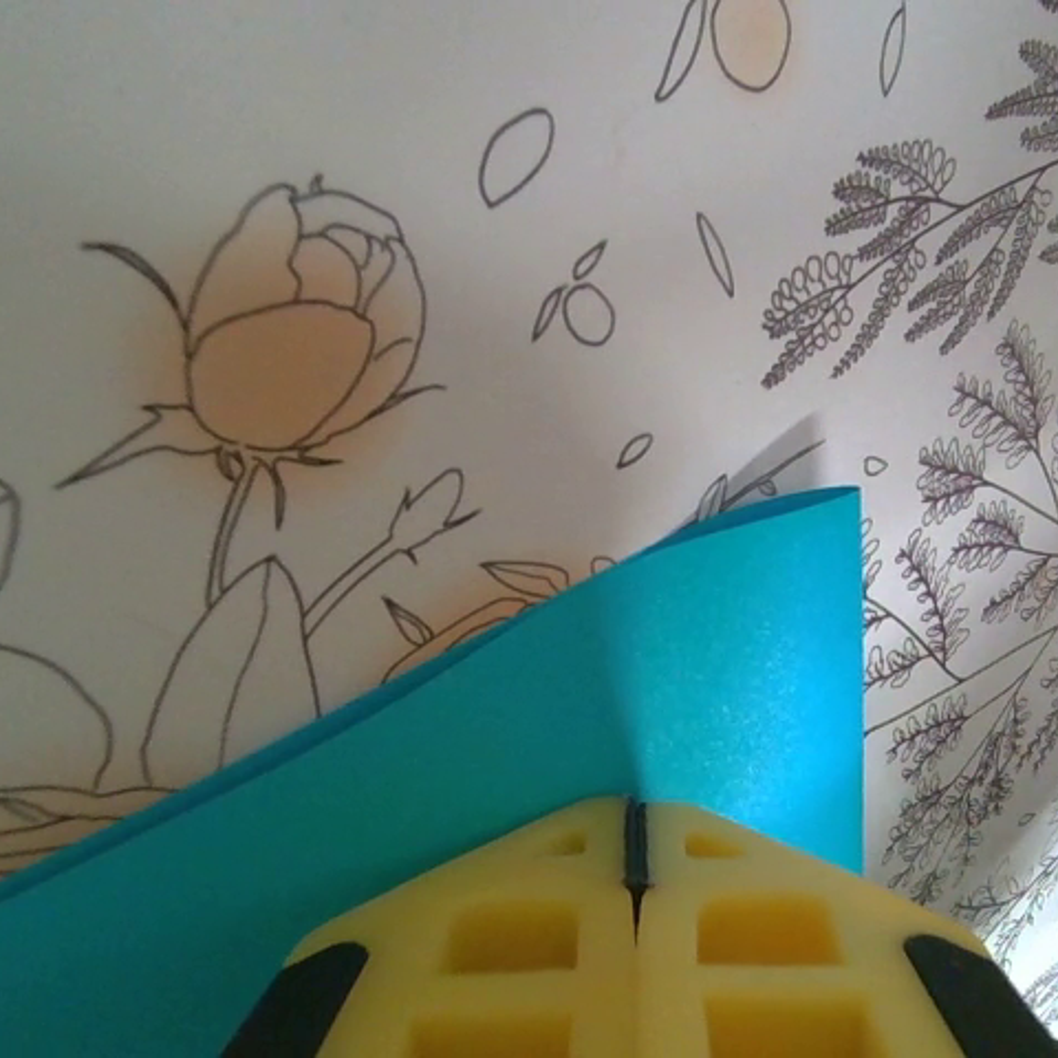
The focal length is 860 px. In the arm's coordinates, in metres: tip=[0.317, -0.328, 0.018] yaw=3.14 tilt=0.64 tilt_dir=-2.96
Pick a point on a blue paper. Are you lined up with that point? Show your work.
Blue paper: at (691, 673)
Where the gripper would land if lowered straight down: (623, 834)
Error right in the image ≈ 0.008 m
Error up in the image ≈ 0.019 m
Image right, in the arm's axes = (cos(yaw), sin(yaw)) = (cos(3.14), sin(3.14)) = (-1.000, 0.002)
Image up, in the arm's axes = (-sin(yaw), cos(yaw)) = (-0.002, -1.000)
Move = error right * image right + error up * image up = 0.008 * (-1.000, 0.002) + 0.019 * (-0.002, -1.000) = (-0.008, -0.019) m
New position = tip + move = (0.317, -0.328) + (-0.008, -0.019) = (0.309, -0.347) m
Length of the move = sqrt((-0.008)^2 + (-0.019)^2) = 0.021 m
Lined up (within 0.02 m)? 0.021 >= 0.02, so no
